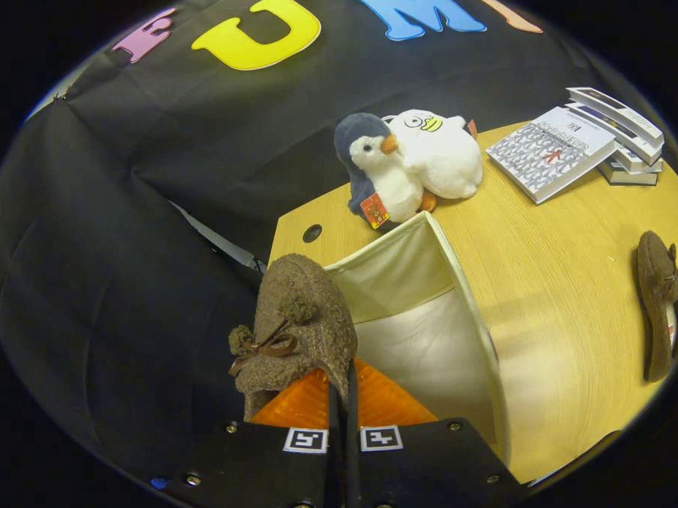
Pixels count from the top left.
Of the spot at pixel <229, 199> and the open storage box at <426, 325>, which is a longer way from the camera? The spot at pixel <229, 199> lies farther out.
camera to the spot at pixel <393, 190> longer than camera to the spot at pixel <408, 275>? yes
Tell me the distance between the camera and the spot at pixel <532, 368>. Answer in mm. Roughly 179 mm.
Is it the spot at pixel <442, 300> or the spot at pixel <231, 234> that's farther from the camera? the spot at pixel <231, 234>
Could you check if the spot at pixel <239, 288> is closer to the camera than 1000 mm? yes
How much distance lies between the open storage box at <426, 325> and the spot at pixel <231, 234>, point to point, in mm? Estimated: 693 mm.
How far are the spot at pixel <393, 190> and the spot at pixel <442, 300> from each other, in mm? They're about 194 mm apart.
